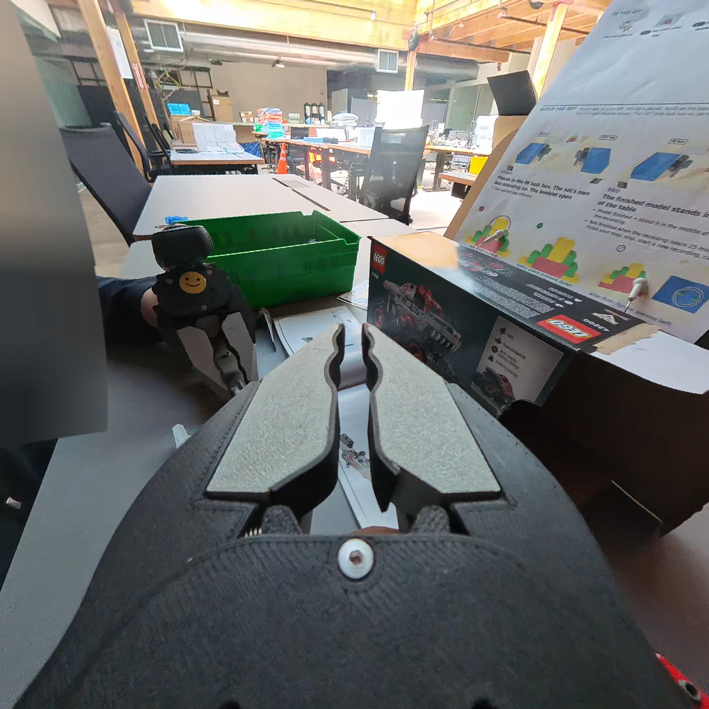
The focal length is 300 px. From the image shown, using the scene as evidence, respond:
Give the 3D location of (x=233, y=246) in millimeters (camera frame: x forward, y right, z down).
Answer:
(602, -244, -219)

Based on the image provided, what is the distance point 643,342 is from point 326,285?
1.395 ft

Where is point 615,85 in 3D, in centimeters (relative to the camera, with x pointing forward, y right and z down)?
(32.1, 28.2, -29.1)

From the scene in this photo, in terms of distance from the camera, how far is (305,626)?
0.043m

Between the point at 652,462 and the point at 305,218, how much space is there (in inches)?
25.57

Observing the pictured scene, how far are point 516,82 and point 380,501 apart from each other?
2.152 m

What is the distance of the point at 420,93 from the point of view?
462.1 centimetres

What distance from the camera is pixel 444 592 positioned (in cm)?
4.6

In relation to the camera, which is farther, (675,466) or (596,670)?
(675,466)

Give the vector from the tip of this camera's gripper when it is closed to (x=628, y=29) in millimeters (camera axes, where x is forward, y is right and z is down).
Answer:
(178, 305, -347)

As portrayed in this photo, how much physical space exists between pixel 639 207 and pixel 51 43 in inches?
308.48

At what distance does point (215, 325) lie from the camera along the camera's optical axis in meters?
0.347

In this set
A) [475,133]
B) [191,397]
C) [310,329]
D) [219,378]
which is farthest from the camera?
[475,133]

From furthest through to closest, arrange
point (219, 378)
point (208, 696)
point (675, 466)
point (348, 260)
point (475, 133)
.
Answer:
point (475, 133) > point (348, 260) > point (219, 378) > point (675, 466) > point (208, 696)

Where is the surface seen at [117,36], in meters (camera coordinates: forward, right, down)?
(3.432, -2.738, -3.675)

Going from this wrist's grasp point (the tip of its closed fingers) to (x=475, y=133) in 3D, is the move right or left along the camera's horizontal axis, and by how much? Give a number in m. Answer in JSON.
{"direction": "right", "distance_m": 2.004}

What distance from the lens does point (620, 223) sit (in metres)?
0.295

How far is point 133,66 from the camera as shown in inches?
179.58

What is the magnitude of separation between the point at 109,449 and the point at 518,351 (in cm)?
37.4

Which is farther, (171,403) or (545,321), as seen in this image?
(171,403)

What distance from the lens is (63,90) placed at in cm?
455.4

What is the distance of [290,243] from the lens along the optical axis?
65.0cm

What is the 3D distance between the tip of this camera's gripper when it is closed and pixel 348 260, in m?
0.391

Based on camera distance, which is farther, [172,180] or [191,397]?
[172,180]

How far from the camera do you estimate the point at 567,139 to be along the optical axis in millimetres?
342

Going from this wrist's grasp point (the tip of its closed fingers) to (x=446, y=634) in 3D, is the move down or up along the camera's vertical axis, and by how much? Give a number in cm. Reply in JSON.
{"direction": "down", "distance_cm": 5.3}

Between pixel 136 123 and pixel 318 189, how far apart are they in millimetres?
3982
